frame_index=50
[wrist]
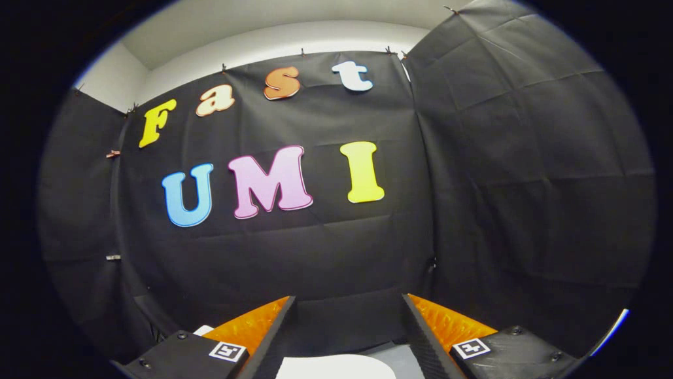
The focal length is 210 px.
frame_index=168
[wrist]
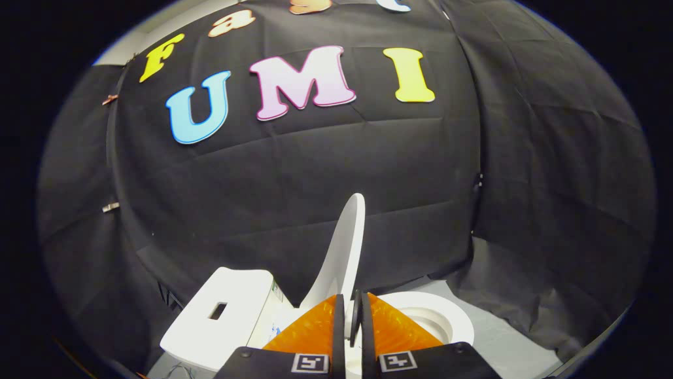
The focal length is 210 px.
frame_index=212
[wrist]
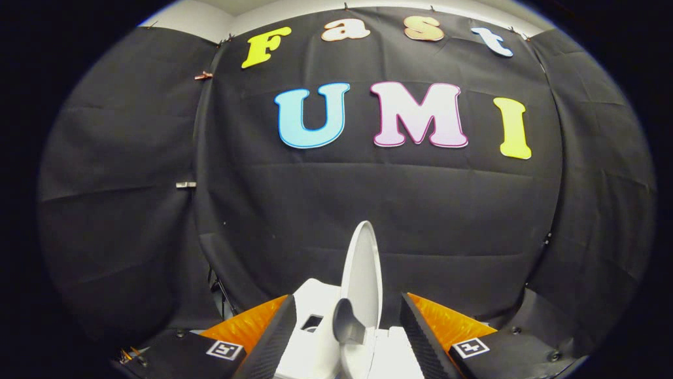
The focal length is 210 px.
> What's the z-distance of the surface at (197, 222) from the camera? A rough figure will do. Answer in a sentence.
The estimated depth of the surface at (197, 222) from the camera is 937 mm.
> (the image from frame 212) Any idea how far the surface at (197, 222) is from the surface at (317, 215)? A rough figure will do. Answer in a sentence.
As the crow flies, the surface at (197, 222) to the surface at (317, 215) is 666 mm.
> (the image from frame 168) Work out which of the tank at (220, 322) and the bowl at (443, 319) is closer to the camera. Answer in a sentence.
Between the tank at (220, 322) and the bowl at (443, 319), the lens is nearest to the tank.
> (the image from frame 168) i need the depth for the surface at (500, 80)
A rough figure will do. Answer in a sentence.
The surface at (500, 80) has a depth from the camera of 567 mm.
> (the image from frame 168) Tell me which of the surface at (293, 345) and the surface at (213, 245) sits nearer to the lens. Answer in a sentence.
Of the surface at (293, 345) and the surface at (213, 245), the one in front from the camera's view is the surface at (293, 345).
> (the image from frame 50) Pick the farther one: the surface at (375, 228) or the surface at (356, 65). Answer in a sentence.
Between the surface at (356, 65) and the surface at (375, 228), the one that lies farther from the camera is the surface at (356, 65).
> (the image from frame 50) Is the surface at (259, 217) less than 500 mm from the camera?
no
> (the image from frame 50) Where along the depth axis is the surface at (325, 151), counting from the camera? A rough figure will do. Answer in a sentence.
The distance from the camera to the surface at (325, 151) is 932 mm.
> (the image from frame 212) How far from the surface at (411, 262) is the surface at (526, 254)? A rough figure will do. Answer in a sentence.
Measured point to point, the surface at (526, 254) and the surface at (411, 262) are 560 mm apart.
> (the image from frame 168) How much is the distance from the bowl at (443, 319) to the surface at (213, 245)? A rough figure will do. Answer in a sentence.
In the real scene, the bowl at (443, 319) and the surface at (213, 245) are separated by 893 mm, point to point.
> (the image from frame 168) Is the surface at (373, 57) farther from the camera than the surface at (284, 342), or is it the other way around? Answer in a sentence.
Out of the surface at (373, 57) and the surface at (284, 342), the one further from the camera is the surface at (373, 57).
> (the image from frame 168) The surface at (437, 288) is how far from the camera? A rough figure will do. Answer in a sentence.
The distance from the camera to the surface at (437, 288) is 912 mm.
